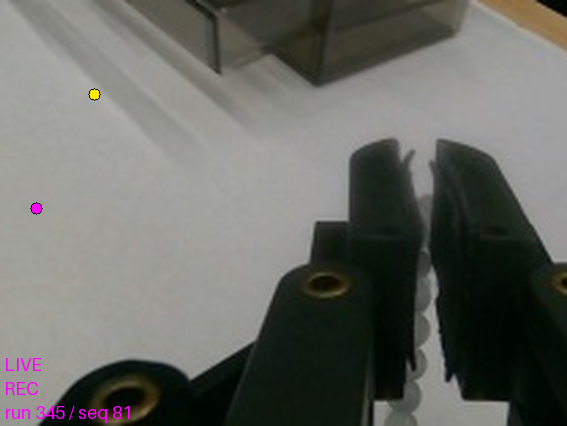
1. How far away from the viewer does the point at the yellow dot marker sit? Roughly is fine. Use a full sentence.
The camera sees the point at the yellow dot marker at a depth of 307 mm.
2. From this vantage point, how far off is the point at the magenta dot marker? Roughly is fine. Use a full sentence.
Measured from the camera, the point at the magenta dot marker is 252 mm away.
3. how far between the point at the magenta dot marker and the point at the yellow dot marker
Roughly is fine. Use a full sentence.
The straight-line distance between the point at the magenta dot marker and the point at the yellow dot marker is 79 mm.
